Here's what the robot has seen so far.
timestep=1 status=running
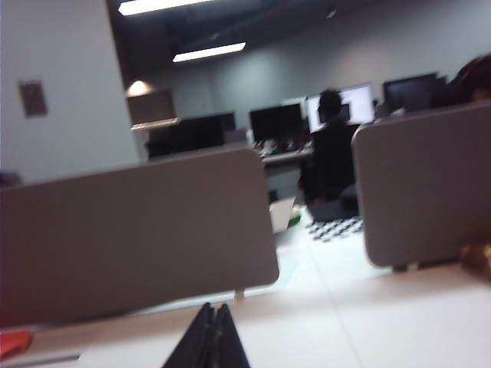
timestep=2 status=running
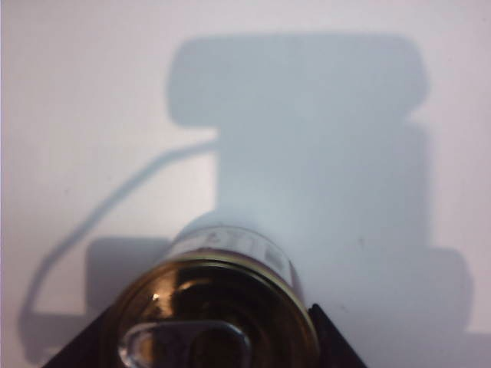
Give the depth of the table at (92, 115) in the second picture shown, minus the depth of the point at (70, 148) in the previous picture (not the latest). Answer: -7.3ft
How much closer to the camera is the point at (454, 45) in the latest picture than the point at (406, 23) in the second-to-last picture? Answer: 16.1ft
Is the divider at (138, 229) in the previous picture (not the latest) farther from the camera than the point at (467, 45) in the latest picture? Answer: Yep
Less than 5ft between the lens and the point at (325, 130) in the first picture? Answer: Nope
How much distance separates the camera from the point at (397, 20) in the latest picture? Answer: Around 0.4ft
